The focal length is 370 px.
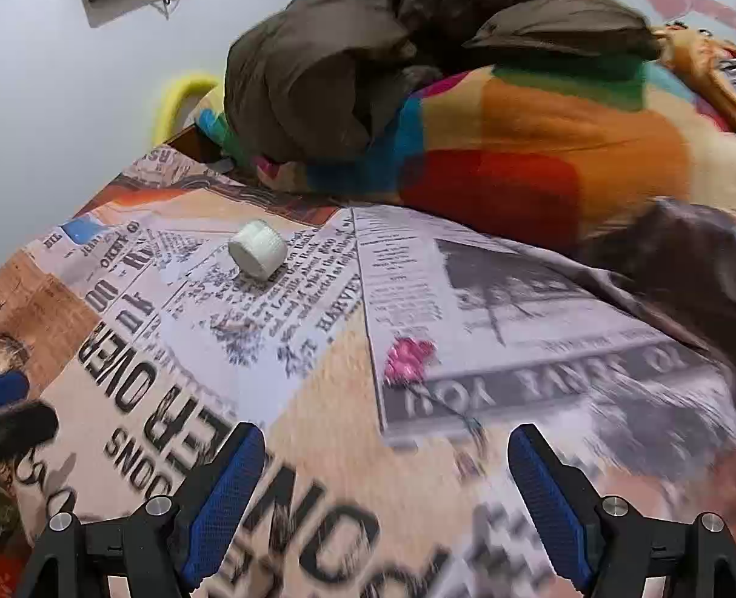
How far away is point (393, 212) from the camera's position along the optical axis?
12.80 inches

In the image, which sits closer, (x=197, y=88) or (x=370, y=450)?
(x=370, y=450)

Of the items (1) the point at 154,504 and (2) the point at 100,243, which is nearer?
(1) the point at 154,504

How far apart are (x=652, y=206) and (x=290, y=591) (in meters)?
0.324

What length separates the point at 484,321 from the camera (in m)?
0.203

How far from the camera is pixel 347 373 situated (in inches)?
7.73

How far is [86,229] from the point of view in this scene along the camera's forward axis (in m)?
0.403

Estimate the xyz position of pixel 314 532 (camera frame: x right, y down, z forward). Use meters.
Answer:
(-0.025, 0.103, 0.143)

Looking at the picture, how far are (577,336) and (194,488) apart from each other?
19.5 centimetres

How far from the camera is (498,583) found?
0.370ft

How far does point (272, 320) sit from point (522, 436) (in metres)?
0.173

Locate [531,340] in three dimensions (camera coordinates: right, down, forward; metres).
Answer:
(0.089, 0.022, 0.189)

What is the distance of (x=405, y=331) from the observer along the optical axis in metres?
0.208

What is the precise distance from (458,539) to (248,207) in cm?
32.5

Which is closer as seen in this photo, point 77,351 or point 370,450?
point 370,450

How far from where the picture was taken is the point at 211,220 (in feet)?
1.137

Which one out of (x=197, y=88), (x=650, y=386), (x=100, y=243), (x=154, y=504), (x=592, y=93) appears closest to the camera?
(x=154, y=504)

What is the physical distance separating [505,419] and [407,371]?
0.056 m

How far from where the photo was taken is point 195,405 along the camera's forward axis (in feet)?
0.655

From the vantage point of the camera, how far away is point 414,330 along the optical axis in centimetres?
20.7

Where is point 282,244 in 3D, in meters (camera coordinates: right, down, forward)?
(-0.058, -0.037, 0.247)

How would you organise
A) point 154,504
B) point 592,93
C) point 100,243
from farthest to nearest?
point 100,243 > point 592,93 > point 154,504

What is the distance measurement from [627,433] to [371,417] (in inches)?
5.13
